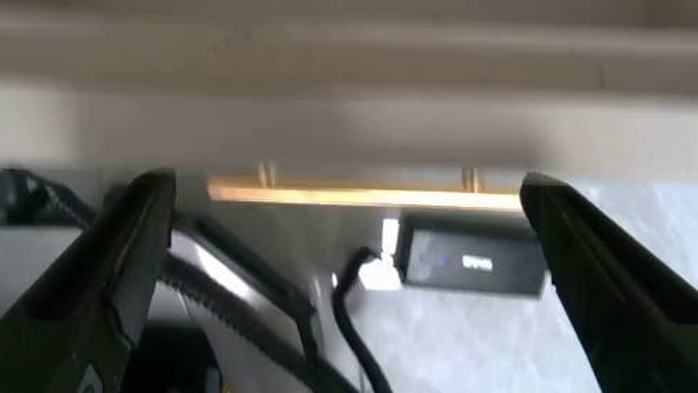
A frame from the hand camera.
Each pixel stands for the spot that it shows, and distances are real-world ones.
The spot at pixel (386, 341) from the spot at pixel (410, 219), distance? 207 millimeters
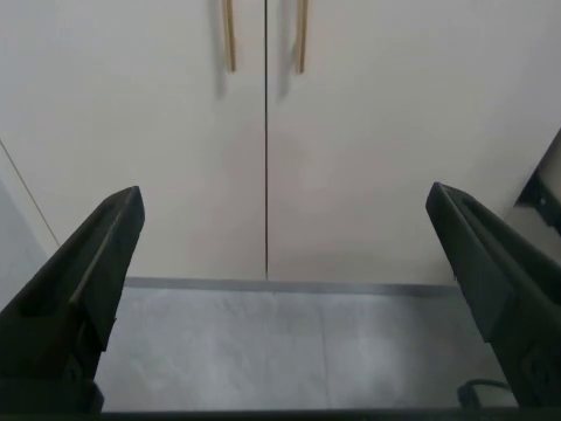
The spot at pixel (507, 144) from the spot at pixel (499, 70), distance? 113 millimeters
